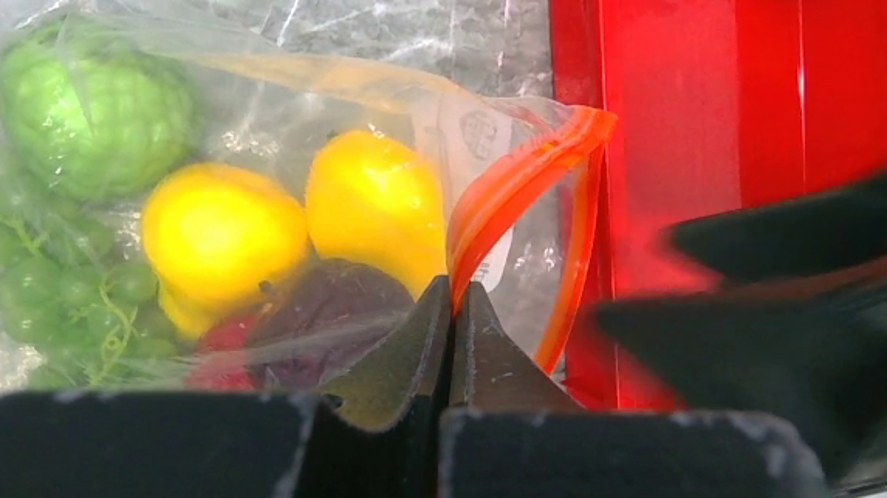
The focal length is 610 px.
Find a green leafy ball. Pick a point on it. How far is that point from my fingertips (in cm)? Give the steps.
Where the fingertips would meet: pixel (461, 292), depth ~ 14.9 cm
Green leafy ball: pixel (93, 116), depth ~ 22.9 cm
Ahead = object depth - fingertip depth = 22.9 - 14.9 = 8.0 cm
Right of the fingertips ~ -14.4 cm
Down from the fingertips ~ -5.7 cm
Distance = sqrt(ahead**2 + right**2 + down**2) = sqrt(8.0**2 + (-14.4)**2 + (-5.7)**2) = 17.4 cm
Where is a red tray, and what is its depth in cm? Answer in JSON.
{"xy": [720, 155], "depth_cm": 47.3}
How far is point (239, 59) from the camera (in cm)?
31.3
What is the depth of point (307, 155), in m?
0.330
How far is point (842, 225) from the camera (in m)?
0.224
